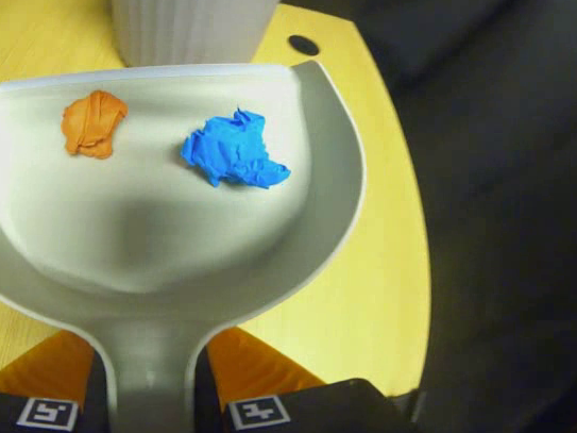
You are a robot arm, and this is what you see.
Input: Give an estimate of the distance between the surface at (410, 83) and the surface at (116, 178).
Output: Around 686 mm.
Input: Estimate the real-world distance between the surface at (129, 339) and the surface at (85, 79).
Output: roughly 157 mm
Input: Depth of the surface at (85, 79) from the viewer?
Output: Maybe 149 mm.
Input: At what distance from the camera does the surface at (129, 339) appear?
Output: I'd estimate 106 mm.
